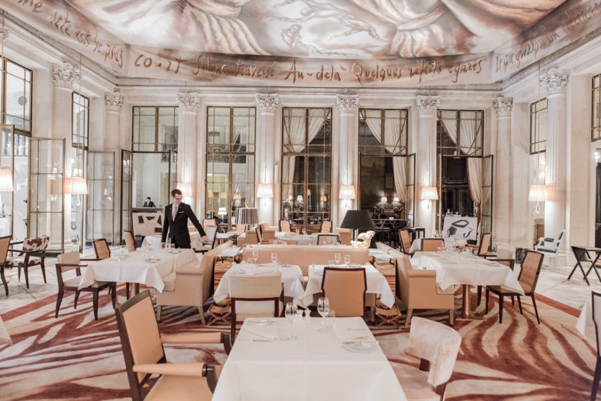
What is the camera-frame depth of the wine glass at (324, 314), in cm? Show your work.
Opposite edges: (323, 296), (323, 332)
Physical span parallel to the image plane ≈ 25.3 cm
Span in pixels = 332 - 296 = 36 px
Focal length ≈ 390 px
Depth = focal length × physical span / span in pixels = 390 × 25.3 / 36 = 274.1 cm
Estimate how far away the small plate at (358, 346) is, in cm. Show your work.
Opposite edges: (343, 346), (377, 346)
Physical span parallel to the image plane ≈ 20.4 cm
Span in pixels = 377 - 343 = 34 px
Depth = focal length × physical span / span in pixels = 390 × 20.4 / 34 = 234.0 cm
